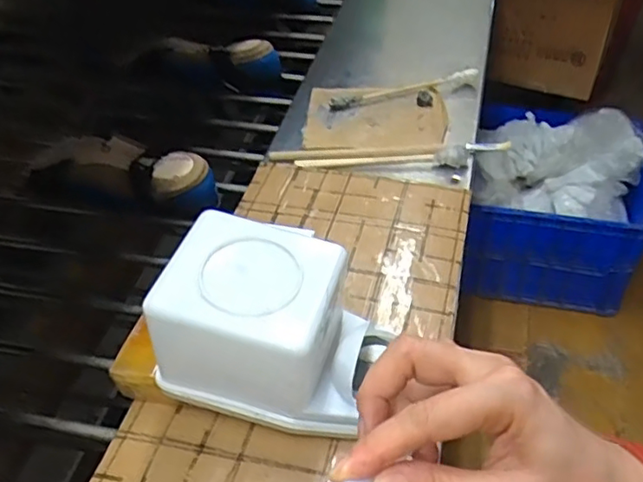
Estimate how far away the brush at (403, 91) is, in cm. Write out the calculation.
Edges: (328, 108), (478, 76)
Physical size parallel to the image plane: about 19.1 cm
Size in the image = sqrt((478 - 328)^2 + (108 - 76)^2) = 153 px
Focal length: about 590 px
Distance from the camera = focal length * physical size / size in the image = 590 * 19.1 / 153 = 73.7 cm
